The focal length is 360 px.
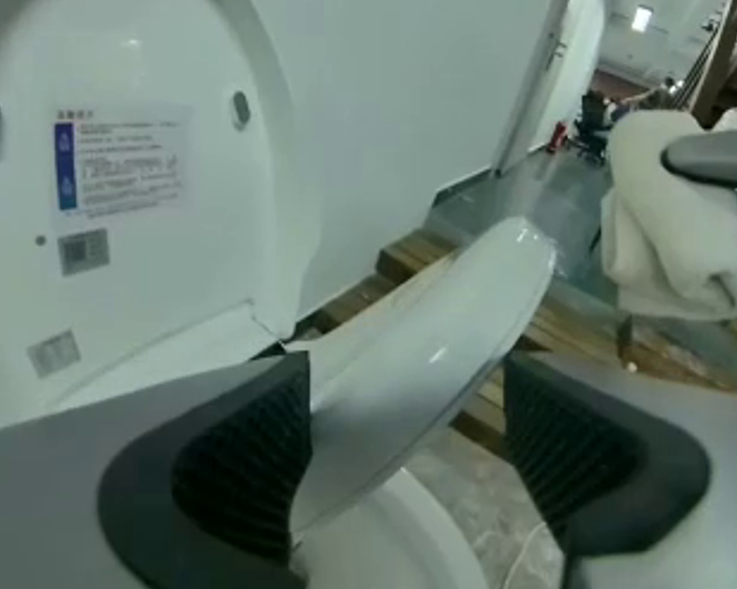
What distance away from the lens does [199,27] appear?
290 millimetres

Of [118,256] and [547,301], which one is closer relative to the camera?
[118,256]

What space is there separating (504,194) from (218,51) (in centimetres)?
206.3

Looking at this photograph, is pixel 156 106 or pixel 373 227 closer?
pixel 156 106

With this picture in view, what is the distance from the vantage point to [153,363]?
438mm

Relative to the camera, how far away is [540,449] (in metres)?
0.08

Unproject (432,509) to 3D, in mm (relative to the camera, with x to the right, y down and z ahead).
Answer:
(83, 307, 499)

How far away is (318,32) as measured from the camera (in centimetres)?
55.7

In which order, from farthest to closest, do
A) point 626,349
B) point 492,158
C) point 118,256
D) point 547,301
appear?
point 492,158, point 547,301, point 626,349, point 118,256

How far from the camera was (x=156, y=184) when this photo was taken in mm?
343

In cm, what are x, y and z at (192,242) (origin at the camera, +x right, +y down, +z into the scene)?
(-21.1, -5.4, 41.0)

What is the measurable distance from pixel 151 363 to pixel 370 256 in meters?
1.00

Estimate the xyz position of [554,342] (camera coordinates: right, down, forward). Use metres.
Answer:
(0.647, 0.195, 1.212)

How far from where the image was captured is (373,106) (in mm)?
835

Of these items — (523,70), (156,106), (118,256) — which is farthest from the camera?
(523,70)

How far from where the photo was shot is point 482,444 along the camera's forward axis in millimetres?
1068

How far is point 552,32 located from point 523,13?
2.350 ft

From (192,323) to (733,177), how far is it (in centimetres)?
54.5

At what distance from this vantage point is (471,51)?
1064mm

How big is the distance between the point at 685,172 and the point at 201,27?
17.52 inches

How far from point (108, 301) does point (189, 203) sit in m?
0.14

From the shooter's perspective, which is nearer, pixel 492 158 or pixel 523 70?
pixel 523 70

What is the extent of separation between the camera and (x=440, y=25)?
826mm
